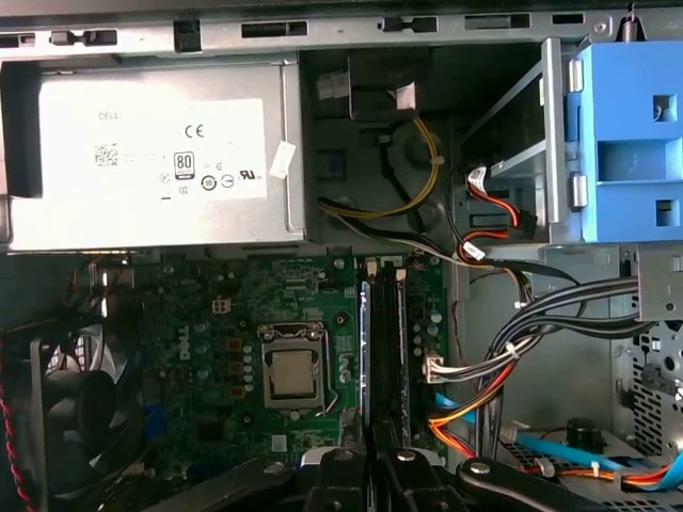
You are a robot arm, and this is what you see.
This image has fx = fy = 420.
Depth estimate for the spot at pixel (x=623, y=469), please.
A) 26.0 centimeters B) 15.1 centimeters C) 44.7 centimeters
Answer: A
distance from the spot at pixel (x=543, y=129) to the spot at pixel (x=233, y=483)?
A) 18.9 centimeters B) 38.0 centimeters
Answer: A
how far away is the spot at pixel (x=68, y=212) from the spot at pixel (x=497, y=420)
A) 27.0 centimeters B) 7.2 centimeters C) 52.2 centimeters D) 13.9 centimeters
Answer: A
